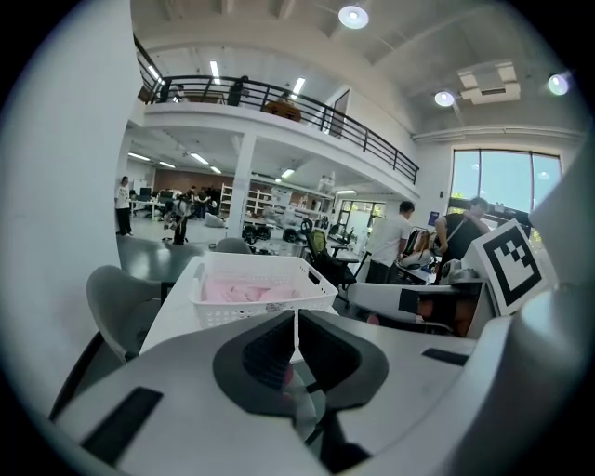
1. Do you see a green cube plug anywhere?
no
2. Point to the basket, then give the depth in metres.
column 262, row 308, 0.26 meters
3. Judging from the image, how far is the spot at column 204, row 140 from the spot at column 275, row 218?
approx 2.94 meters
